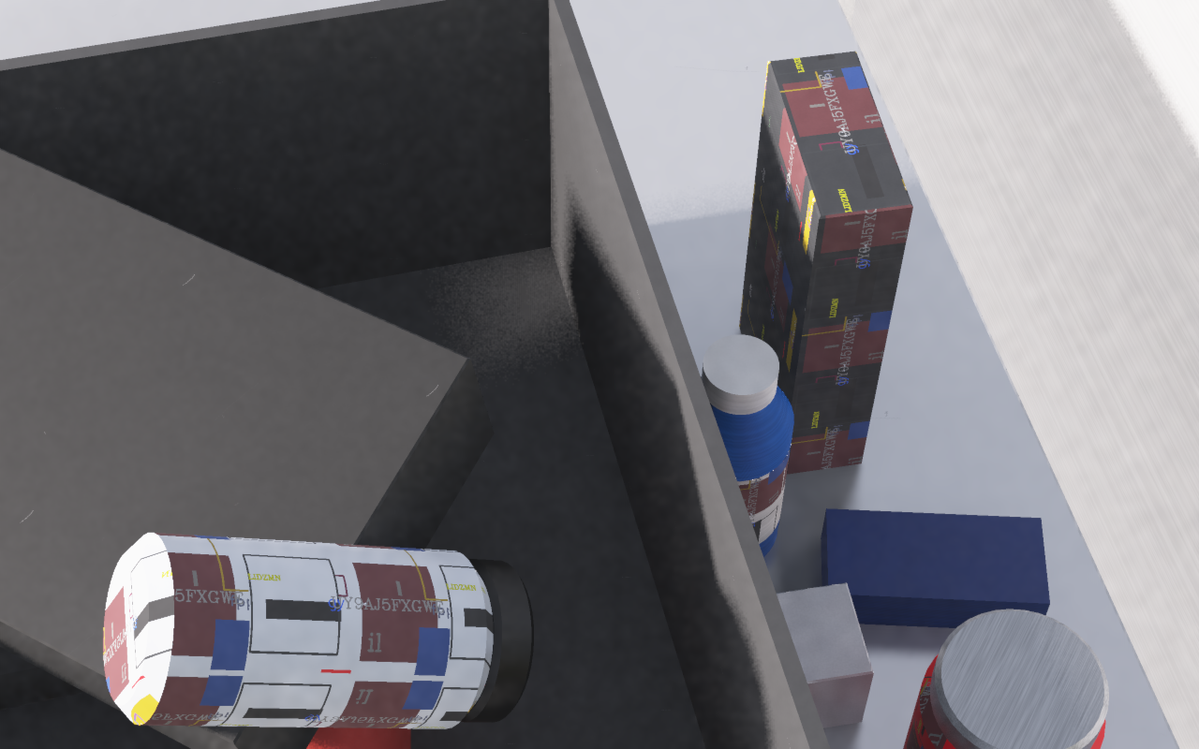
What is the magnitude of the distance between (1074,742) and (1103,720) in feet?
0.049

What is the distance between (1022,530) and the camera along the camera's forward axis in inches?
33.62

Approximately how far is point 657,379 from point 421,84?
19.0cm

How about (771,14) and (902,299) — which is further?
(771,14)

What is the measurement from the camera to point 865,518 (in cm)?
85.7

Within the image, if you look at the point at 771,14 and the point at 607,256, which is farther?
the point at 771,14

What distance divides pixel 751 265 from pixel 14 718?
0.367 meters

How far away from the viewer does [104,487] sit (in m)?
0.691

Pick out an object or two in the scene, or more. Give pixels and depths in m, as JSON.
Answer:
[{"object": "jar", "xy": [313, 635], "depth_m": 0.635}, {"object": "box", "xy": [824, 251], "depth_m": 0.777}]

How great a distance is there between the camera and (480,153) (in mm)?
910

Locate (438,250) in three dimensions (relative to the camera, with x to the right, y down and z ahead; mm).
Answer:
(-76, -59, 956)

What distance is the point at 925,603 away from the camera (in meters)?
0.836

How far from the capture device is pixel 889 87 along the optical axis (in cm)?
165.3

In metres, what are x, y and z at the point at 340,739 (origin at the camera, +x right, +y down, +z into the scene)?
(-0.096, 0.135, 0.745)

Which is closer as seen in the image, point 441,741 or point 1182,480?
point 441,741

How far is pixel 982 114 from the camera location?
1458 millimetres

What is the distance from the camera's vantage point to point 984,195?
148.2cm

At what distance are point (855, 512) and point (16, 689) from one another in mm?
349
